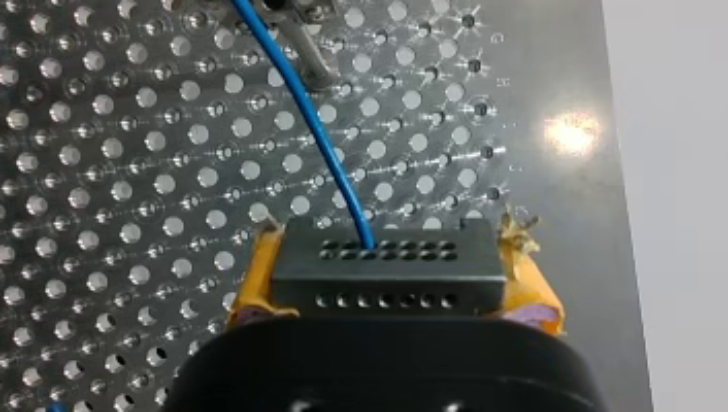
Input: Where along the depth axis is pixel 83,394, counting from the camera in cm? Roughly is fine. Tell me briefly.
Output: Its depth is about 31 cm.
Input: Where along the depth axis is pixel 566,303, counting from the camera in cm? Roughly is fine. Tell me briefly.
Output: Its depth is about 32 cm.
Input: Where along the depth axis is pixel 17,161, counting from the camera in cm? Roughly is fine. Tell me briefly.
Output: Its depth is about 30 cm.
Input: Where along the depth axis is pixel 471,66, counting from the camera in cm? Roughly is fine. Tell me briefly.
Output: Its depth is about 32 cm.
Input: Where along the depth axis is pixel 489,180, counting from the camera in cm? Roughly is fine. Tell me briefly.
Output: Its depth is about 32 cm.
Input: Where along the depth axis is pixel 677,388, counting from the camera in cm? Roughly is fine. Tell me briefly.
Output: Its depth is about 34 cm.
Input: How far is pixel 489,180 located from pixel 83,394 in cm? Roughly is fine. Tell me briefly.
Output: The distance is about 23 cm.
